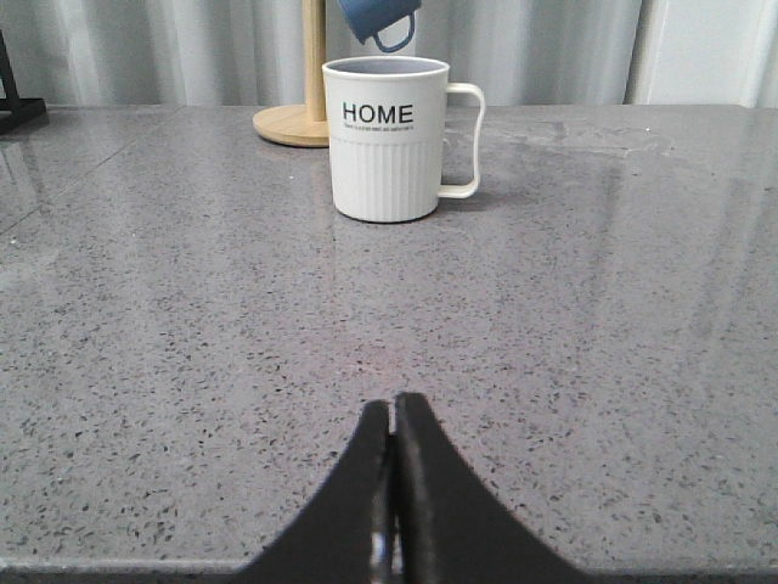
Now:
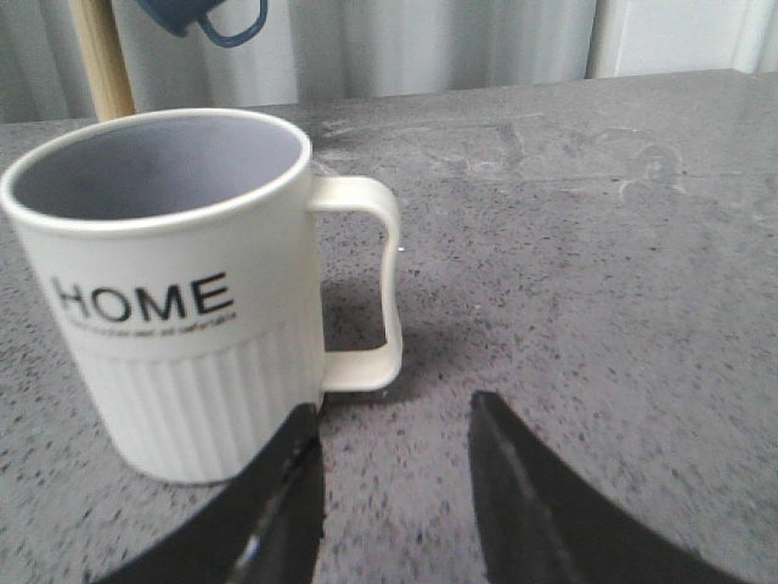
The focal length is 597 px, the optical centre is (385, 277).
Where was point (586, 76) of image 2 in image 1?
[624, 102]
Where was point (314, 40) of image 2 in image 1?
hidden
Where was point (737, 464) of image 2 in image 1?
[645, 236]
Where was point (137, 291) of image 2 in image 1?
[379, 107]
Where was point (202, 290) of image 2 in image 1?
[403, 110]
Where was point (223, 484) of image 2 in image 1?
[389, 224]
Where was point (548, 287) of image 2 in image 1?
[566, 184]
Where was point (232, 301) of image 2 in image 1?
[412, 120]
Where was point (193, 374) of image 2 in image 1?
[391, 154]
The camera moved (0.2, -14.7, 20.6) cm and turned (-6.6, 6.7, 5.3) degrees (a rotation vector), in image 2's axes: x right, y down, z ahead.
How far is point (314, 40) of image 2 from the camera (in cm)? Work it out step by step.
In image 1: hidden, so can't triangulate
Depth ≈ 51.8 cm
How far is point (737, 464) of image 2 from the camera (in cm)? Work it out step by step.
In image 1: (645, 236)
Lens distortion: small
Without the rotation = (645, 236) rotated by (6.6, -6.7, -5.3) degrees = (561, 149)
Parallax in y = 149 − 464 = -315 px
Pixels from centre = 149 − 277 = -128 px
Depth = (focal length × move down − pixels from centre × move ahead) ÷ parallax = (597 × (-14.7) − (-128) × 20.6) ÷ (-315) = (-8775.9 − (-2636.8)) ÷ (-315) = -6139.1 ÷ (-315) = 19.5 cm
